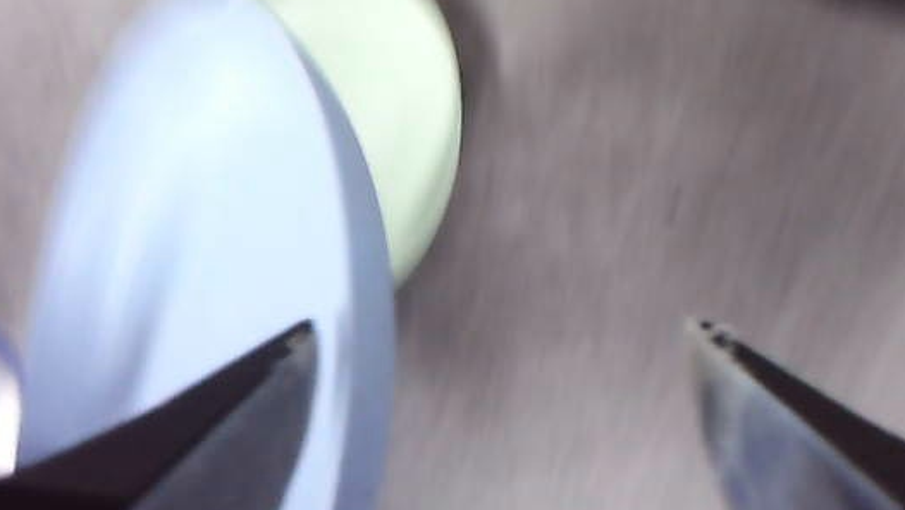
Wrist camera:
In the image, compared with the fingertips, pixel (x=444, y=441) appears lower.
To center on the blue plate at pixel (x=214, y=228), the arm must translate left.
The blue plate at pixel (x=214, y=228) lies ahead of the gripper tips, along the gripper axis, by 0.098 metres.
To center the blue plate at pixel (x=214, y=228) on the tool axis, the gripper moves 0.091 metres to the left and 0.022 metres down.
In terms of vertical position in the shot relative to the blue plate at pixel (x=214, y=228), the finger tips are further down.
